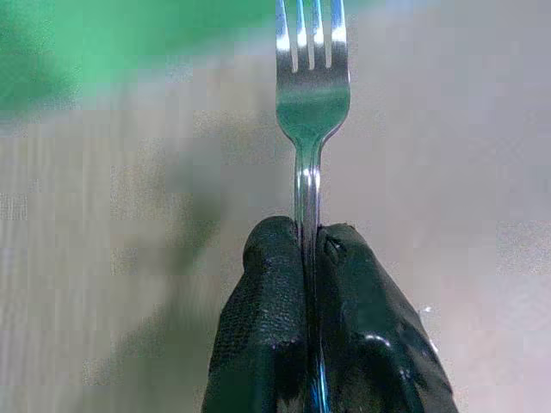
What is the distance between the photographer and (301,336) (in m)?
0.060

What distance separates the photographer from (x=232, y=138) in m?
0.195

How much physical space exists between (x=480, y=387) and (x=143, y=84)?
0.234 m

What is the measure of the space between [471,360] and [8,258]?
0.706ft

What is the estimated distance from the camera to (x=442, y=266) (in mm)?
152

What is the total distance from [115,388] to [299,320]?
11.8 cm

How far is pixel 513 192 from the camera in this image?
0.541 ft

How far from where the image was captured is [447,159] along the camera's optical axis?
0.176 m

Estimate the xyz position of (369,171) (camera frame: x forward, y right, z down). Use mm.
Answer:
(176, 46, -18)

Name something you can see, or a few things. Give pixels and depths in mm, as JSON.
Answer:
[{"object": "fork", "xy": [312, 103], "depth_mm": 111}]

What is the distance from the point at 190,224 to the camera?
0.172m

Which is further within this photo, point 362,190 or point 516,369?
point 362,190

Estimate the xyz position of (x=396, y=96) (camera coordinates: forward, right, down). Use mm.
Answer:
(197, 66, -62)

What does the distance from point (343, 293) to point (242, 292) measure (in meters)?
0.019

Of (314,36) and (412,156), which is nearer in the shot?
(314,36)

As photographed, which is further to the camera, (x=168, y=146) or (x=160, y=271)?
(x=168, y=146)

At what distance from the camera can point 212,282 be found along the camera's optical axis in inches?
6.19

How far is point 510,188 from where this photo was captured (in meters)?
0.166
